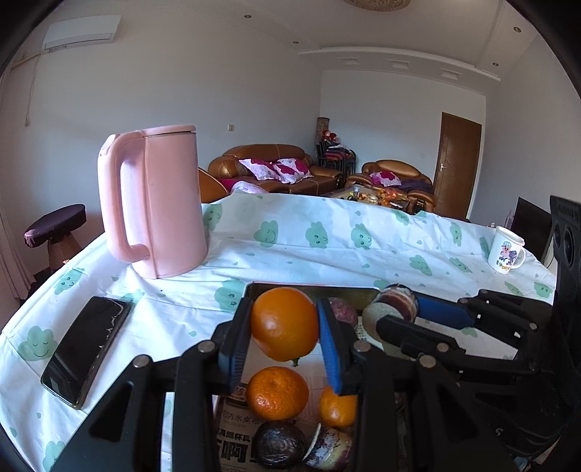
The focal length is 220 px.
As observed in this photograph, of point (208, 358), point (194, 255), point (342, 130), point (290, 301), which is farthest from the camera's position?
point (342, 130)

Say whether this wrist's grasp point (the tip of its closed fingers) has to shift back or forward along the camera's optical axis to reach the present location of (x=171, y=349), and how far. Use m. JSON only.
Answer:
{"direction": "forward", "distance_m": 0.053}

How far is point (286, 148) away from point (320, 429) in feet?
11.838

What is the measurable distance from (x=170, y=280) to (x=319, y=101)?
503.5 centimetres

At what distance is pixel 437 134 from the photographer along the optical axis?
9.980 ft

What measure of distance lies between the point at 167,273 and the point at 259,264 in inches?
5.44

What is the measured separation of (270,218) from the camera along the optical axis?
0.427 meters

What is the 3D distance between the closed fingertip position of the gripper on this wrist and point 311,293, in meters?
0.109

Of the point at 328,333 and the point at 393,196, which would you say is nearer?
the point at 328,333

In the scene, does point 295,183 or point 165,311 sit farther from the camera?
point 295,183

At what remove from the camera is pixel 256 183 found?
218.4 centimetres

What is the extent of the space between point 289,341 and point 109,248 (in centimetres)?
24.1

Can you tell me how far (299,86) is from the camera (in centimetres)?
334.3

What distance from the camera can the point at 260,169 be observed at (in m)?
2.402

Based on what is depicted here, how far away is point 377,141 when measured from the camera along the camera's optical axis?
12.363 feet

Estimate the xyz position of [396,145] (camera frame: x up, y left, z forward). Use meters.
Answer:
(1.996, -2.177, 3.575)

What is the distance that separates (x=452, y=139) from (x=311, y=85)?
299.6cm

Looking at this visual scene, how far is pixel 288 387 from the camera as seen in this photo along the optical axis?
0.135 meters

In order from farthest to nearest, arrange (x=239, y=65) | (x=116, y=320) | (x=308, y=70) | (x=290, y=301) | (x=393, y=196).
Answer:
(x=308, y=70), (x=239, y=65), (x=393, y=196), (x=116, y=320), (x=290, y=301)

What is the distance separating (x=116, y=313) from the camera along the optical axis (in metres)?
0.203

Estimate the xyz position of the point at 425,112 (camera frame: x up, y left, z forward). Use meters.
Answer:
(2.587, -2.689, 3.005)

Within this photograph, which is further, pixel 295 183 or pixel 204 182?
pixel 295 183

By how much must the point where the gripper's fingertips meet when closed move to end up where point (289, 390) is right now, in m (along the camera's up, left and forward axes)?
(-0.065, -0.004, 0.003)

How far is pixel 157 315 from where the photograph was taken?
21.9cm

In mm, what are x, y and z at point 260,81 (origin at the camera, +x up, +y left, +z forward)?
(2503, 357, 2641)

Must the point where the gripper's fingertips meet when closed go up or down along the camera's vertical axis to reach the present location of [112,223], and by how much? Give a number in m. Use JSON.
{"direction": "up", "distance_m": 0.063}

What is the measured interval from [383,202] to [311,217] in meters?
1.861
